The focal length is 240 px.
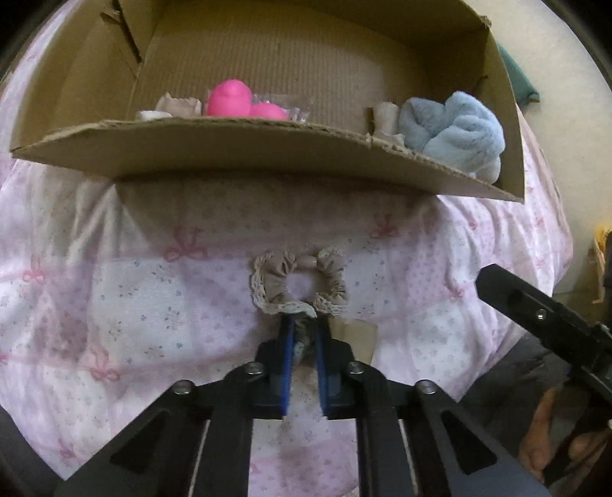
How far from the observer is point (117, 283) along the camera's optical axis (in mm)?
98

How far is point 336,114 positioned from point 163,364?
0.662 feet

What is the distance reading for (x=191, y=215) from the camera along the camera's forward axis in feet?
0.395

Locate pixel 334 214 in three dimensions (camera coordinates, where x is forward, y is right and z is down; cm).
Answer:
(15.1, 2.0, -2.9)

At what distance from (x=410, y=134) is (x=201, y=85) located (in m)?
0.156

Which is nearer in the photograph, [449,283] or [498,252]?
[449,283]

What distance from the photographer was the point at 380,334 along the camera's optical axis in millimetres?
145

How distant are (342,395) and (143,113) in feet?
0.529

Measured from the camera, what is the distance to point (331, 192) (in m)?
0.153

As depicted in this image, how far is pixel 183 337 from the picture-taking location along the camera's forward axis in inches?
4.27

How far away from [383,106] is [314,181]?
0.092 m

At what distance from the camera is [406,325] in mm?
152

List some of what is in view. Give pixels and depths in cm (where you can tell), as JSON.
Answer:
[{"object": "pink toy", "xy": [237, 101], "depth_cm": 9.1}, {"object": "brown card tag", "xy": [355, 337], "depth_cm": 13.0}, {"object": "blue plush", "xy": [454, 134], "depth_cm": 11.1}, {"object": "cardboard box", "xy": [268, 153], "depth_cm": 8.6}, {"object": "beige lace-edged scrunchie", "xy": [298, 285]}]

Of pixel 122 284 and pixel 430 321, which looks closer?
pixel 122 284

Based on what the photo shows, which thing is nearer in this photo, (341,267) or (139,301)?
(139,301)

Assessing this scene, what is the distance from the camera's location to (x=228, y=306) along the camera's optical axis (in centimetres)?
12.1

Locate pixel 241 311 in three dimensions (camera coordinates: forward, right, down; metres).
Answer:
(0.123, -0.034, 0.028)

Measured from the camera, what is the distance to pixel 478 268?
0.191m
